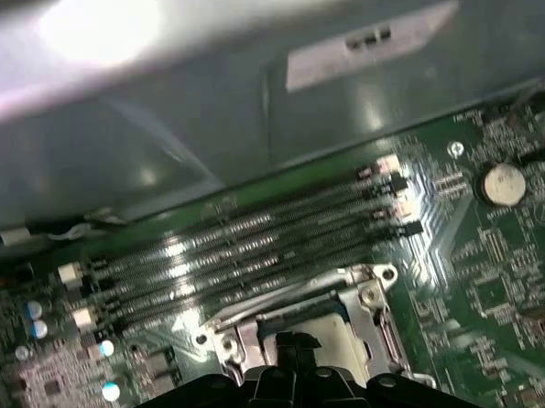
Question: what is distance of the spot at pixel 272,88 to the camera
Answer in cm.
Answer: 7.2 centimeters.

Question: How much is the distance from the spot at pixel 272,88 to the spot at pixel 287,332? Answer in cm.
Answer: 11.2 centimeters.

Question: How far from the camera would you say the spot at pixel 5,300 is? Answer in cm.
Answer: 17.2 centimeters.

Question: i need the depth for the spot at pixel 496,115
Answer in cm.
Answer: 17.9 centimeters.

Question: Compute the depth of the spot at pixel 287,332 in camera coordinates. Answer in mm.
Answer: 153 millimeters.

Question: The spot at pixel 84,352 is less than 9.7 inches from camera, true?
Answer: Yes.

